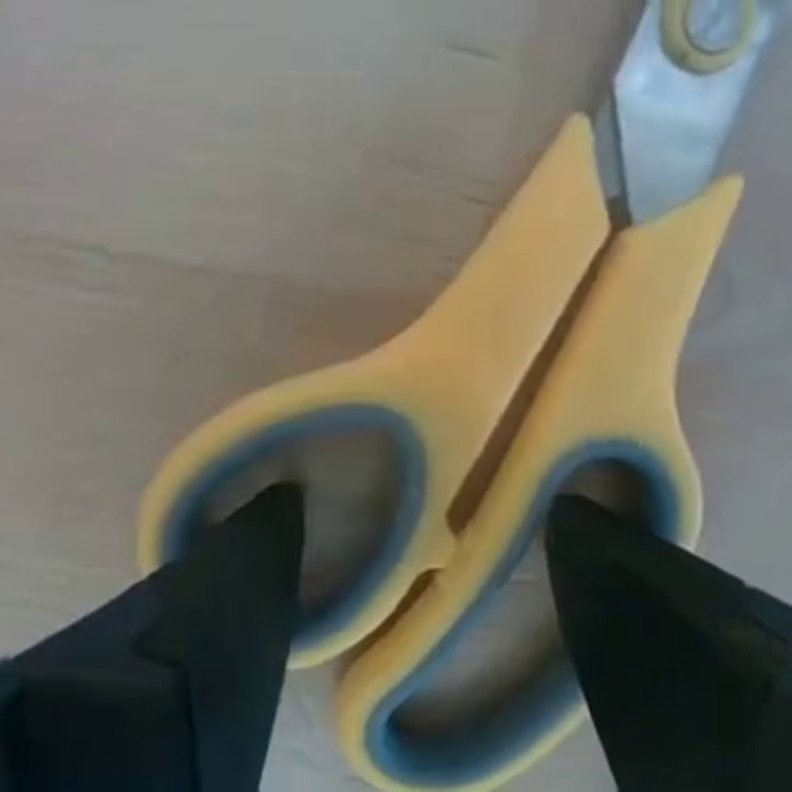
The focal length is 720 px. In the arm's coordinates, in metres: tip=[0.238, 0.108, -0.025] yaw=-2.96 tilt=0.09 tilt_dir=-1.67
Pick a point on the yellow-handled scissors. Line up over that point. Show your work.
Yellow-handled scissors: at (584, 267)
Spot straight below the gripper: (429, 519)
Offset right in the image ≈ 0.016 m
Offset up in the image ≈ 0.039 m
Image right, in the arm's axes = (cos(yaw), sin(yaw)) = (cos(-2.96), sin(-2.96)) = (-0.984, -0.181)
Image up, in the arm's axes = (-sin(yaw), cos(yaw)) = (0.181, -0.984)
Move = offset right · image right + offset up · image up = 0.016 · (-0.984, -0.181) + 0.039 · (0.181, -0.984) = (-0.009, -0.041) m
Goal = tip + move = (0.238, 0.108) + (-0.009, -0.041) = (0.229, 0.067) m
Length of the move = √((-0.009)² + (-0.041)²) = 0.042 m
Lined up before the move (within 0.02 m)? 0.042 ≥ 0.02, so no
